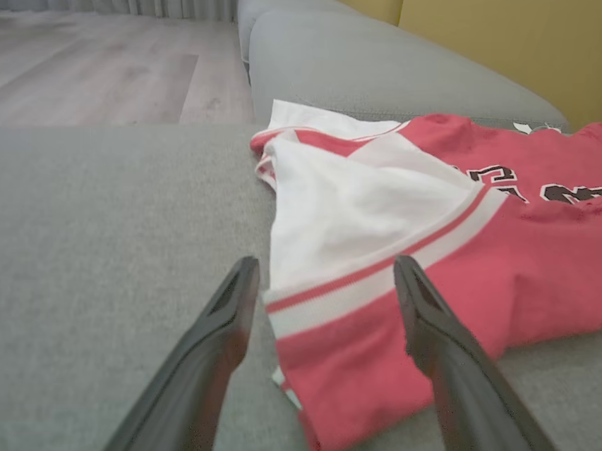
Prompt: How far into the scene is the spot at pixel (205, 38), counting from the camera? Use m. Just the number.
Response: 2.47

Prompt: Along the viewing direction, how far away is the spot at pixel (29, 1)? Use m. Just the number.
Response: 2.88

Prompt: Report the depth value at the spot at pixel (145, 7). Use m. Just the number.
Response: 3.04

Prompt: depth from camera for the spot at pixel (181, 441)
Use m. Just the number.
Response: 0.06

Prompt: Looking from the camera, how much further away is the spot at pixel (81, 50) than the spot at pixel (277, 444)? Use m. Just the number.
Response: 1.85

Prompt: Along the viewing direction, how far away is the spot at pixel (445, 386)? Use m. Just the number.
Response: 0.07

